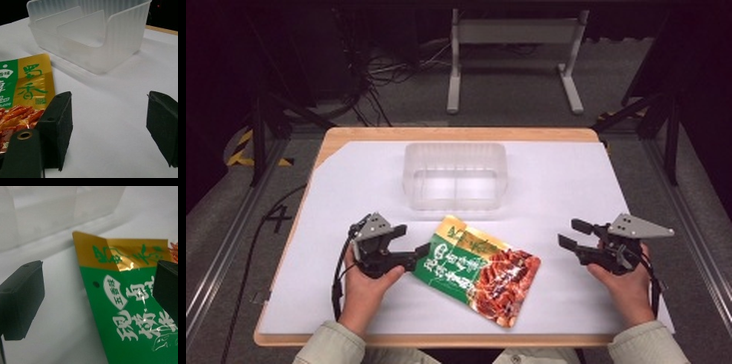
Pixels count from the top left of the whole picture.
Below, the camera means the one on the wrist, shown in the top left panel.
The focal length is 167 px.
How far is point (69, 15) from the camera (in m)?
0.391
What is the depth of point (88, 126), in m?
0.201
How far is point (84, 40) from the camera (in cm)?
36.9
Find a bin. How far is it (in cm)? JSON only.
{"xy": [94, 32], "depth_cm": 38.3}
